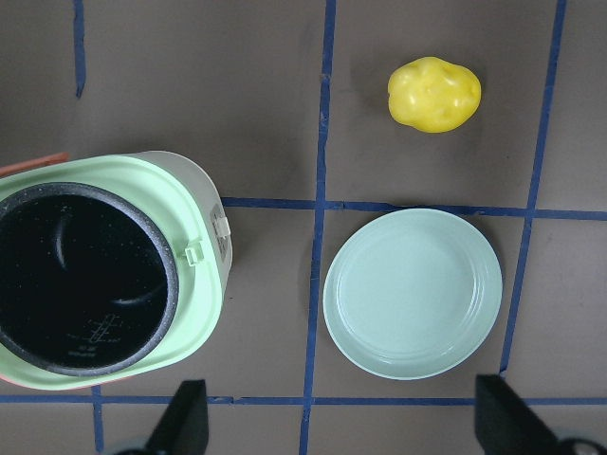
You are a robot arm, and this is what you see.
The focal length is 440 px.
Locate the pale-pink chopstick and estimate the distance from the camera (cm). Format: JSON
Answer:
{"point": null, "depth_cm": null}
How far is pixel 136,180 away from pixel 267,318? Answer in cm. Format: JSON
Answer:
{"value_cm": 26.7}
